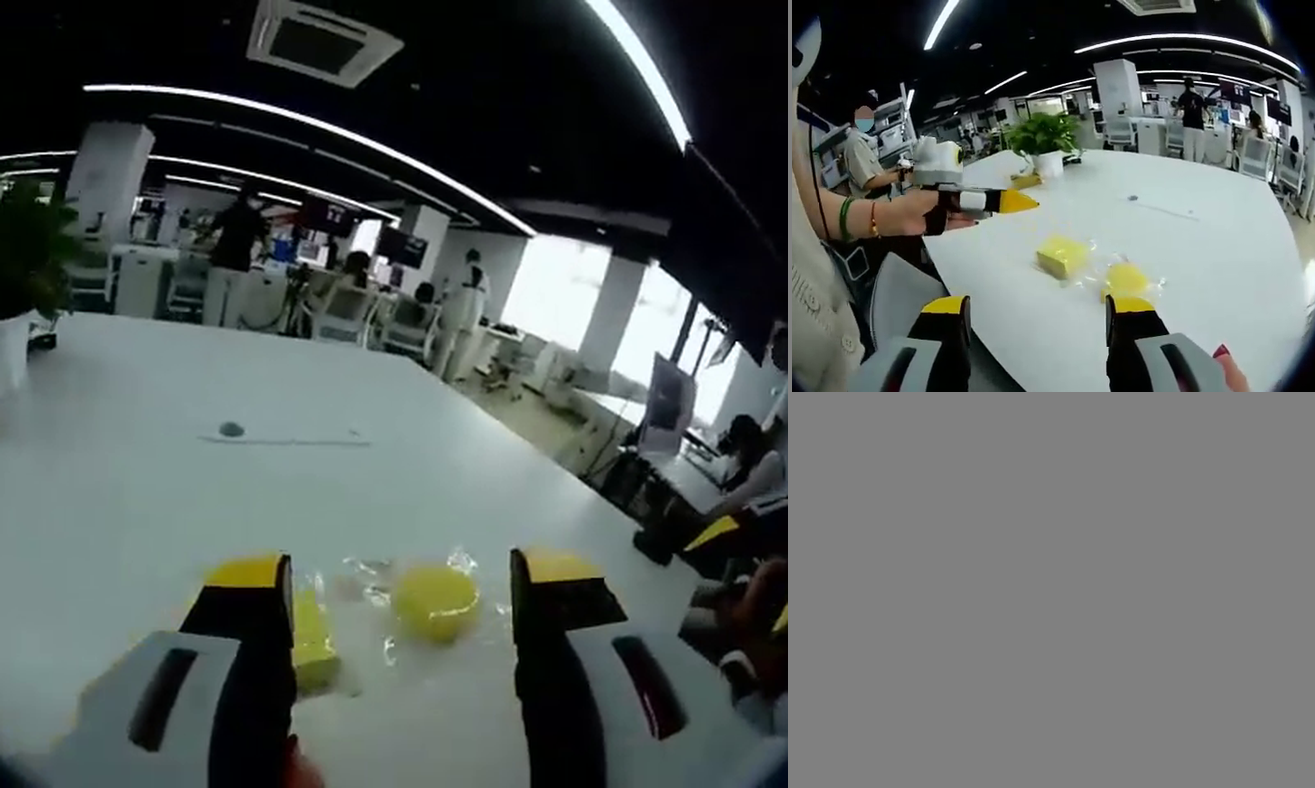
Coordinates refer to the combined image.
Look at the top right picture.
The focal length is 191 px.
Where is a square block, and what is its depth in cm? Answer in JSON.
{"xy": [1061, 256], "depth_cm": 38.7}
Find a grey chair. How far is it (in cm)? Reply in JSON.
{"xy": [896, 303], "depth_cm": 24.3}
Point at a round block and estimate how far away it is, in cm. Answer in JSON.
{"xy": [1125, 278], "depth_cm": 30.4}
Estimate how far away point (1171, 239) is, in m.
0.39
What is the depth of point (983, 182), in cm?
114.2
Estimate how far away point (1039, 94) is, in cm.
515.4
